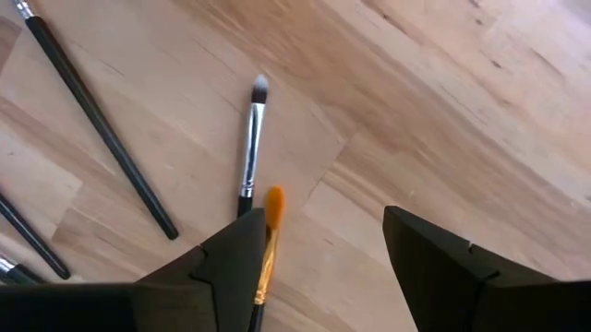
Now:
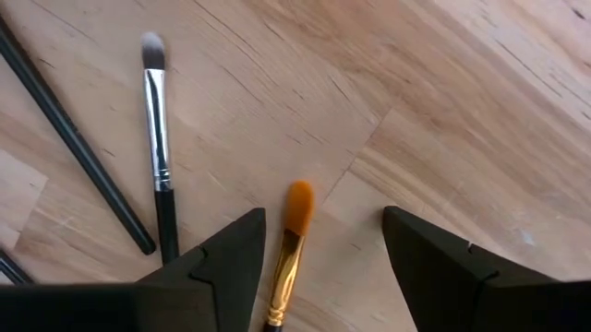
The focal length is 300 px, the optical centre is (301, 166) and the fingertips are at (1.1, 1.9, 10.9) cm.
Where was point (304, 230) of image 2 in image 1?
[277, 224]
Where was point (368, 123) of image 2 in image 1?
[338, 143]
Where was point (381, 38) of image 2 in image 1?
[350, 80]
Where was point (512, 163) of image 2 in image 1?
[453, 178]
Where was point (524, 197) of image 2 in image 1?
[463, 204]
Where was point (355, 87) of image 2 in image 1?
[328, 116]
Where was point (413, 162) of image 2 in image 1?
[373, 175]
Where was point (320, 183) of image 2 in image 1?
[298, 190]
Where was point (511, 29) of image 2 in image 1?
[448, 75]
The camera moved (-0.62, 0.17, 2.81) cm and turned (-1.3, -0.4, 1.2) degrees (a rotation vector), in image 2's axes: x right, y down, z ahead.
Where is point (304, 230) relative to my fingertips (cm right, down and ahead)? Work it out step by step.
In image 1: (277, 224)
Lens distortion: small, but the parallax is too slight for a reliable depth
Estimated depth ≈ 11.1 cm
Right of the camera = (x − centre x) × depth ÷ focal length = (304 − 301) × 11.1 ÷ 300 = 0.1 cm
Down from the camera = (y − centre y) × depth ÷ focal length = (230 − 166) × 11.1 ÷ 300 = 2.4 cm
Offset = (right, down, depth) − fingertips = (0.1, 2.4, 11.1) − (1.1, 1.9, 10.9) = (-1.0, 0.5, 0.2) cm
Would the fingertips close on that exact spot? yes
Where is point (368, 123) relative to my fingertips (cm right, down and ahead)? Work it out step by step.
In image 1: (338, 143)
Lens distortion: small
With the camera's turn undone = (338, 143) rotated by (1.3, 0.4, -1.2) degrees = (340, 135)
Disparity in x = 340 − 368 = -28 px
Pixels from centre = 340 − 301 = 39 px
Depth = (focal length × move right − pixels from centre × move ahead) ÷ disparity = (300 × (-0.62) − 39 × 2.81) ÷ (-28) = (-186 − 109.59) ÷ (-28) = -295.59 ÷ (-28) = 10.6 cm
Right of the camera = (x − centre x) × depth ÷ focal length = (368 − 301) × 10.6 ÷ 300 = 2.4 cm
Down from the camera = (y − centre y) × depth ÷ focal length = (123 − 166) × 10.6 ÷ 300 = -1.5 cm
Offset = (right, down, depth) − fingertips = (2.4, -1.5, 10.6) − (1.1, 1.9, 10.9) = (1.3, -3.4, -0.3) cm
Would the fingertips close on that exact spot? no
